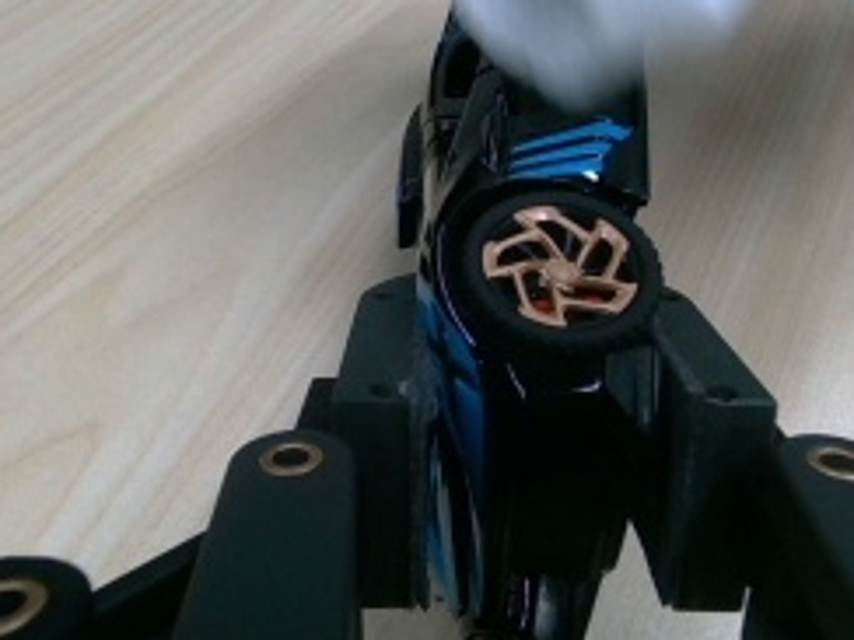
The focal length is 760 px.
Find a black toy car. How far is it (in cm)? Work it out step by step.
Pixel: (519, 173)
Opposite edges: (428, 356), (644, 337)
Span in the image = √((644 − 428)² + (356 − 337)²) = 217 px
Physical span ≈ 2.3 cm
Depth = focal length × physical span ÷ span in the image = 760 × 2.3 ÷ 217 = 8.1 cm
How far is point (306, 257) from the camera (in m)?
0.17
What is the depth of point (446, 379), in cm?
8.3
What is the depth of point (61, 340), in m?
0.15
